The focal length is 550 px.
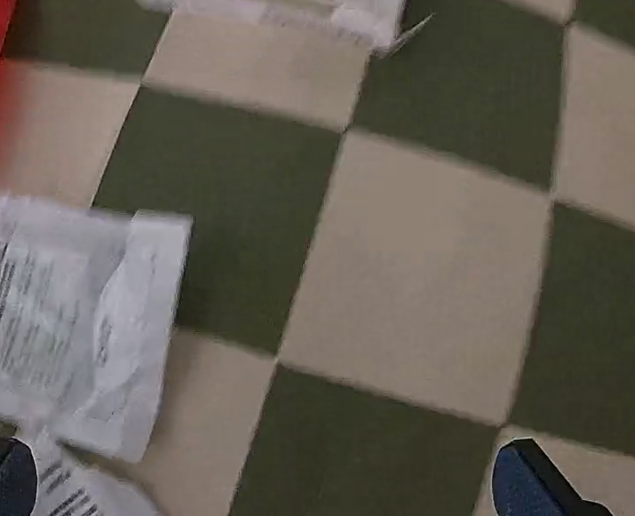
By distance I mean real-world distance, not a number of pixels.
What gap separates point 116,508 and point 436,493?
3.87 inches

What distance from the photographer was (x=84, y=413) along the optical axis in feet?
0.499

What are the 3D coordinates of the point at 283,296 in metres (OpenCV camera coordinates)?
(-0.010, 0.012, 0.166)

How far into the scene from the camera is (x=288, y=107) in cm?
17.9

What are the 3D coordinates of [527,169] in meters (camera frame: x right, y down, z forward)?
(0.072, -0.031, 0.177)

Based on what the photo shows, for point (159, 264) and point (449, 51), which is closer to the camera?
point (159, 264)

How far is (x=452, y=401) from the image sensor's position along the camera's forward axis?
0.161 metres

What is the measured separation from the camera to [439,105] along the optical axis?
0.181 metres

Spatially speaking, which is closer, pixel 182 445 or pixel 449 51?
pixel 182 445

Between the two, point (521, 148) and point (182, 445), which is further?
point (521, 148)

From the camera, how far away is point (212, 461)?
155mm

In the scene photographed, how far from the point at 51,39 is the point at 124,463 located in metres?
0.158

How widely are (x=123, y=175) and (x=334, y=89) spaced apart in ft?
0.250

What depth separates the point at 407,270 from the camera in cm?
16.9

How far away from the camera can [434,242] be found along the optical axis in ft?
0.562

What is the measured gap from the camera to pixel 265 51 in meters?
0.182

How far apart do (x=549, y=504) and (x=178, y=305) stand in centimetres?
12.0

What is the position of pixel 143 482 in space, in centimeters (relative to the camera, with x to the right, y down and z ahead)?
(-5.2, 6.9, 15.2)

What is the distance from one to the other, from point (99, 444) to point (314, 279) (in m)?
0.084

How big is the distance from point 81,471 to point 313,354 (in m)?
0.081

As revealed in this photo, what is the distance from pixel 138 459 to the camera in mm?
152
